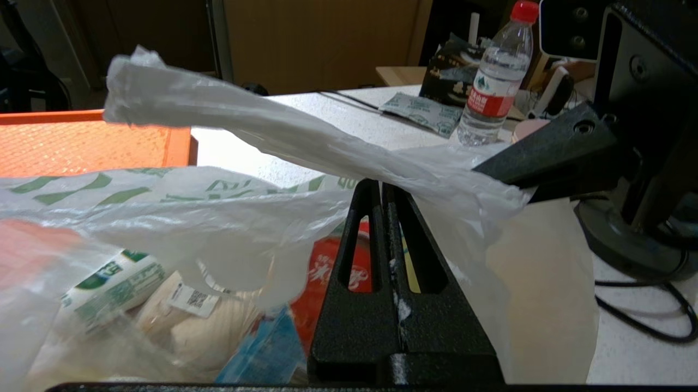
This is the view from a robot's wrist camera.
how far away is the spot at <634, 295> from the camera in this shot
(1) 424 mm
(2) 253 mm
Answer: (1)
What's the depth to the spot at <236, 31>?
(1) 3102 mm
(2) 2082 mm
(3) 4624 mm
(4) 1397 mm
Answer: (4)
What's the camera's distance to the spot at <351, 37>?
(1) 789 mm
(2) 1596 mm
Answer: (2)
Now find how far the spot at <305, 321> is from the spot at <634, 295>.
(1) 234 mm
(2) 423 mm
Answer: (2)
